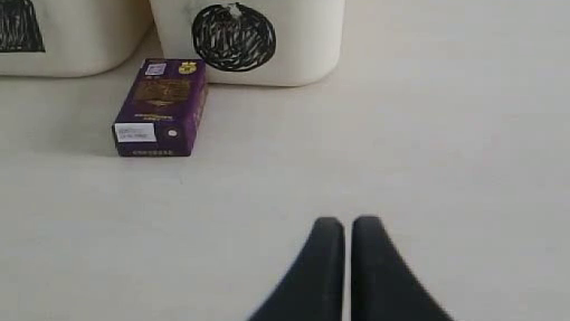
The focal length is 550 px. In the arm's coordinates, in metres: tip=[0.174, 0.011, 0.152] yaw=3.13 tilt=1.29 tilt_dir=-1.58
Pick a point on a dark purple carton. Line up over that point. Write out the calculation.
Dark purple carton: at (158, 122)
Going straight down, the gripper lands: below the picture
Error right in the picture: about -0.131 m
Error up in the picture: about 0.227 m
Picture right, in the arm's axes = (cos(yaw), sin(yaw)) = (cos(3.13), sin(3.13)) = (-1.000, 0.012)
Picture up, in the arm's axes = (-sin(yaw), cos(yaw)) = (-0.012, -1.000)
Move = error right * picture right + error up * picture up = -0.131 * (-1.000, 0.012) + 0.227 * (-0.012, -1.000) = (0.128, -0.229) m
Goal = tip + move = (0.174, 0.011) + (0.128, -0.229) = (0.302, -0.218) m
Length of the move = sqrt(0.128^2 + (-0.229)^2) = 0.262 m
Lined up already (within 0.02 m)? 0.262 >= 0.02, so no
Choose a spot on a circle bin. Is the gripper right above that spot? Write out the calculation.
Circle bin: at (296, 19)
Going straight down, the gripper lands: below the picture
Error right in the picture: about -0.041 m
Error up in the picture: about 0.312 m
Picture right, in the arm's axes = (cos(yaw), sin(yaw)) = (cos(3.13), sin(3.13)) = (-1.000, 0.012)
Picture up, in the arm's axes = (-sin(yaw), cos(yaw)) = (-0.012, -1.000)
Move = error right * picture right + error up * picture up = -0.041 * (-1.000, 0.012) + 0.312 * (-0.012, -1.000) = (0.037, -0.312) m
Goal = tip + move = (0.174, 0.011) + (0.037, -0.312) = (0.211, -0.301) m
Length of the move = sqrt(0.037^2 + (-0.312)^2) = 0.314 m
Lined up (within 0.02 m)? 0.314 >= 0.02, so no
